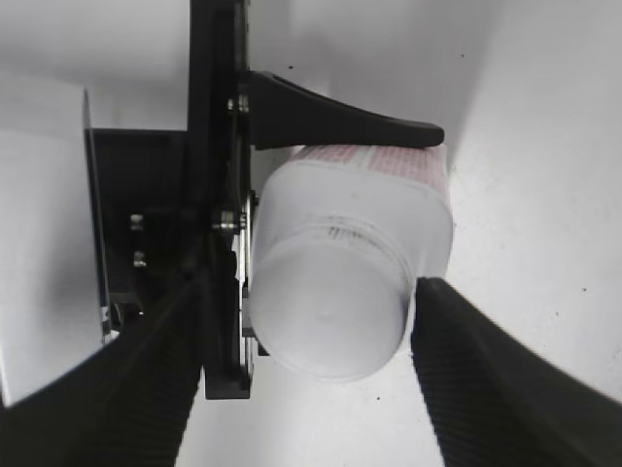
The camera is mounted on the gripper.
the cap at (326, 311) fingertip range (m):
0.011
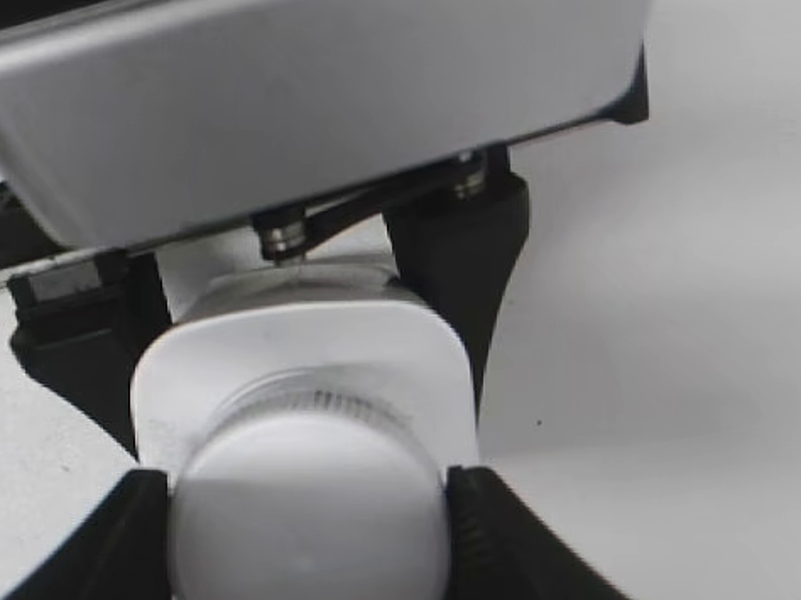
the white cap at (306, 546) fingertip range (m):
0.010
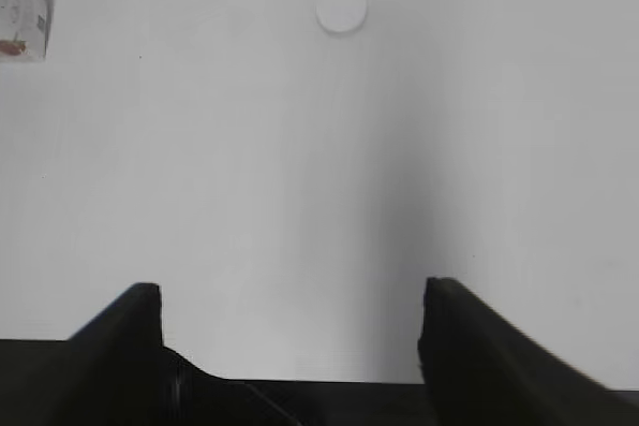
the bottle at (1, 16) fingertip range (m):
0.362
